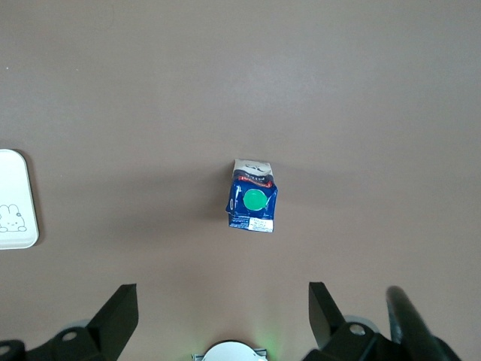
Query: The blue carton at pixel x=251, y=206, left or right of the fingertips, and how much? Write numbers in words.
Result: Right by three centimetres.
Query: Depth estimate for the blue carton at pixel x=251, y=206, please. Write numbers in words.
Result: Forty-four centimetres.
